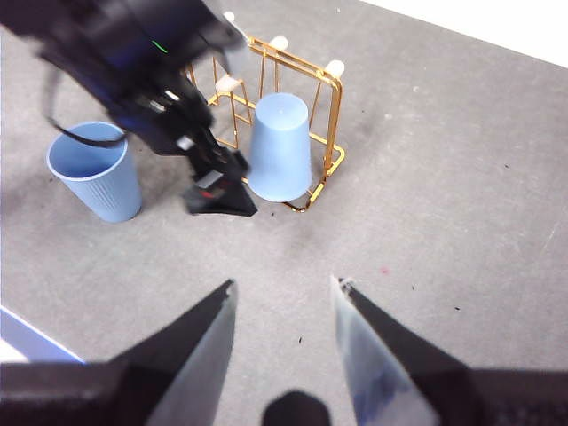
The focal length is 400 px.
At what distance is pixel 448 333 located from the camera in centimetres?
44.8

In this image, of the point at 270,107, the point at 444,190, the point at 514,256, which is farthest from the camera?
the point at 444,190

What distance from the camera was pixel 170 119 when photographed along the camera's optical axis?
0.292 metres

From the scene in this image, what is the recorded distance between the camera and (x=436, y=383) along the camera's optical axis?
0.218 feet

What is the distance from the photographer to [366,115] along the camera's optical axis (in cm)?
62.5

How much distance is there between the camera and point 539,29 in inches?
27.04

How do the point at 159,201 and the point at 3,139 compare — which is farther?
the point at 3,139

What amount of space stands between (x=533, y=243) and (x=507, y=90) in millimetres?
290

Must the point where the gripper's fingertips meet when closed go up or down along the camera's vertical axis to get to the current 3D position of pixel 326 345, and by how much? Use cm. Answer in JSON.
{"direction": "down", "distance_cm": 11.6}

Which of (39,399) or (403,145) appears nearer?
(39,399)

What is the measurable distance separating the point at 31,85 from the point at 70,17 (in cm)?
48.5

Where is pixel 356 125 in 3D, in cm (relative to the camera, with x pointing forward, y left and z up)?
(61.3, -10.0, 13.2)

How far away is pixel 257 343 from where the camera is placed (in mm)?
433

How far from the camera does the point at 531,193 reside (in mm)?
557

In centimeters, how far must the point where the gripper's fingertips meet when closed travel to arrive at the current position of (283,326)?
33.6

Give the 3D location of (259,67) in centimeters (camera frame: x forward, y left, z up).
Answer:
(67.4, 5.3, 24.4)

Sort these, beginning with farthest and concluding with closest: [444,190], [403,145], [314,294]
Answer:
[403,145], [444,190], [314,294]

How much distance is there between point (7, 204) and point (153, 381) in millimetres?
558

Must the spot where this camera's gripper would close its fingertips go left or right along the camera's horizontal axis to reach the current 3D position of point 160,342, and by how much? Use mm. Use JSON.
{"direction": "left", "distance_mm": 29}

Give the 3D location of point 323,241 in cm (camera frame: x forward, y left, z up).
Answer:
(50.3, -4.1, -3.8)

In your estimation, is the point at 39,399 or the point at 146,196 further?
the point at 146,196

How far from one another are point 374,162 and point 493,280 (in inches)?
8.53

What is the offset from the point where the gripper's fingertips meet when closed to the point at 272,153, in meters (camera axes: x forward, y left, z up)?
(0.308, 0.021, 0.092)

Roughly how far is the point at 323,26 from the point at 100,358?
647mm

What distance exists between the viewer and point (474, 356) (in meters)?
0.436

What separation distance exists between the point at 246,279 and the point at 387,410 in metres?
0.394

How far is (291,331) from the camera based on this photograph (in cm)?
44.2
